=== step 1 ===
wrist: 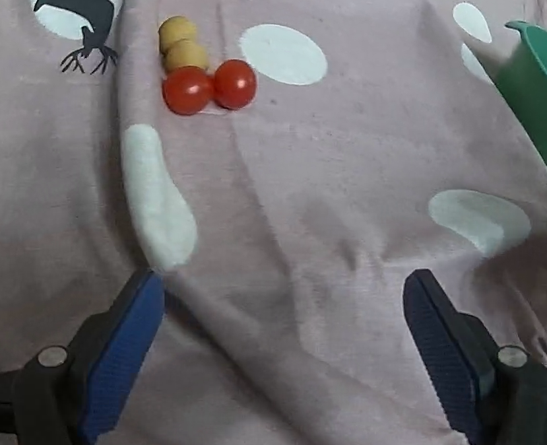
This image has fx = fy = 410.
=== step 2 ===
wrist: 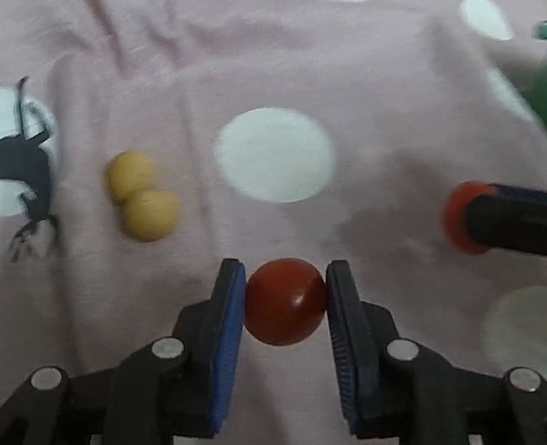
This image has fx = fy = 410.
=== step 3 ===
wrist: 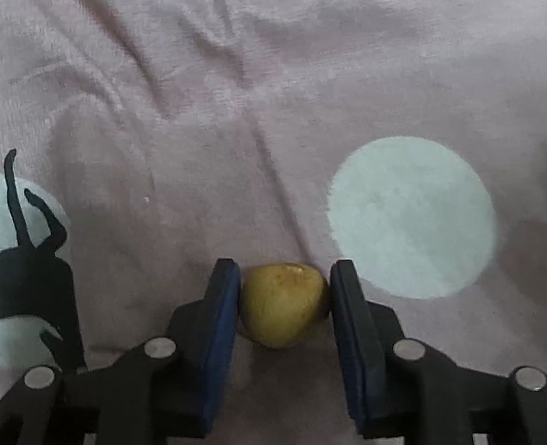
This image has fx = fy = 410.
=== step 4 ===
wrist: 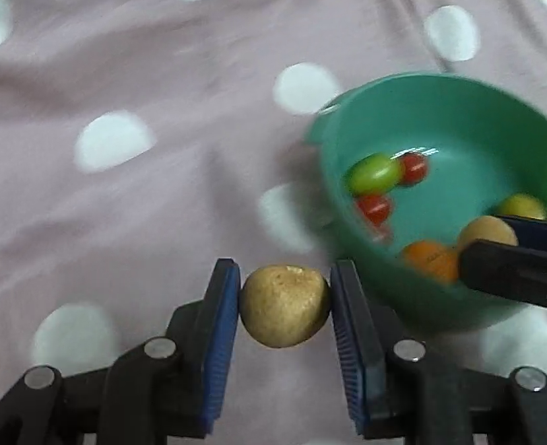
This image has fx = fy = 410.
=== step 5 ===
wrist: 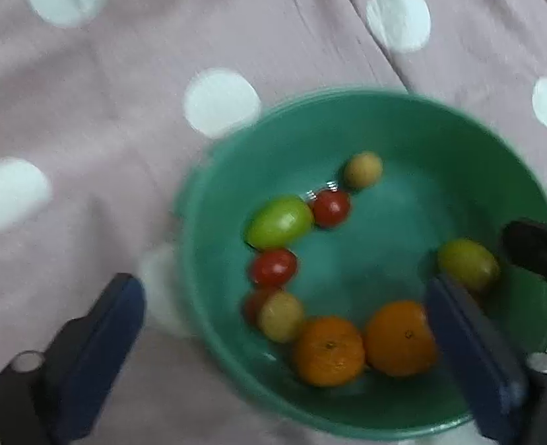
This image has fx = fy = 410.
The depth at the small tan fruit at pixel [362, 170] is 277mm.
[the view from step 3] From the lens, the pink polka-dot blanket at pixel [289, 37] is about 167mm away.
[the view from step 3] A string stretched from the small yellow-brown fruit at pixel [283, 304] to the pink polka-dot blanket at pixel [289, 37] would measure 118mm.
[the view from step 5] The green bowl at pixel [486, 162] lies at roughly 236mm from the camera.
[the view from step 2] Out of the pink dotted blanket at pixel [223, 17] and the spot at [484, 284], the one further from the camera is the pink dotted blanket at pixel [223, 17].
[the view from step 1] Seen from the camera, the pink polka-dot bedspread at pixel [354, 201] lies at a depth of 222mm.
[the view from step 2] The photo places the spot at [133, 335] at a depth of 150mm.
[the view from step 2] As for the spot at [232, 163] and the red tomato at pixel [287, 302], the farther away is the spot at [232, 163].
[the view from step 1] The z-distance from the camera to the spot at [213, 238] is 169mm.
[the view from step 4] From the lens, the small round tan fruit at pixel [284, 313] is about 112mm away.
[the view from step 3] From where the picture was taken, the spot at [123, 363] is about 78mm away.
